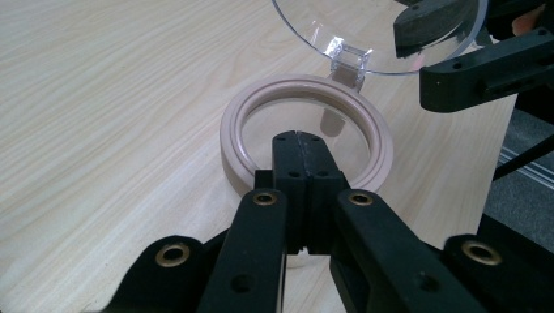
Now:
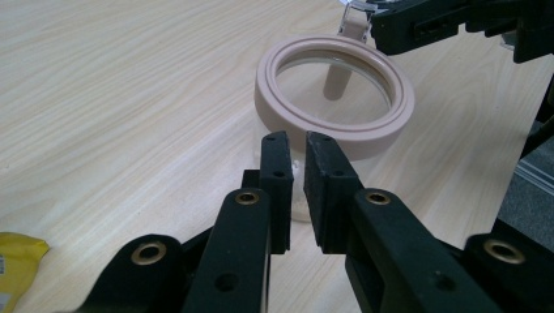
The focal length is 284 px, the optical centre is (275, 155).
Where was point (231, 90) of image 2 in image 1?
[201, 116]
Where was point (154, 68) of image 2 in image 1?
[118, 98]
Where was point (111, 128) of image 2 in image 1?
[74, 170]
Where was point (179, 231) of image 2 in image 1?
hidden
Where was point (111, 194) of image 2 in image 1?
[76, 246]
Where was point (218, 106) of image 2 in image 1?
[188, 135]
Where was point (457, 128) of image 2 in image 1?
[434, 138]
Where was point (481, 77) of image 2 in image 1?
hidden
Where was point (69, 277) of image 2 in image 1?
out of view
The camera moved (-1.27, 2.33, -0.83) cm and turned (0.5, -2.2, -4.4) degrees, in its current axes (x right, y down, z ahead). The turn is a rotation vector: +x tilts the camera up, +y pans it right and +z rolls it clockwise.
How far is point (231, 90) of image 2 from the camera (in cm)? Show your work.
In image 1: (201, 116)
Lens distortion: small
Without the rotation = (201, 116) rotated by (-0.5, 2.2, 4.4) degrees = (216, 114)
Disparity in y = 114 − 90 = 24 px
Pixels from centre = 114 − 155 = -41 px
Depth = (focal length × move down − pixels from centre × move ahead) ÷ disparity = (284 × 2.33 − (-41) × (-0.83)) ÷ 24 = (661.72 − 34.03) ÷ 24 = 627.69 ÷ 24 = 26.2 cm
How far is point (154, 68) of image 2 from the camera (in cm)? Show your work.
In image 1: (118, 98)
Lens distortion: small
Without the rotation = (118, 98) rotated by (-0.5, 2.2, 4.4) degrees = (137, 90)
Disparity in y = 90 − 68 = 22 px
Pixels from centre = 90 − 155 = -65 px
Depth = (focal length × move down − pixels from centre × move ahead) ÷ disparity = (284 × 2.33 − (-65) × (-0.83)) ÷ 22 = (661.72 − 53.95) ÷ 22 = 607.77 ÷ 22 = 27.6 cm
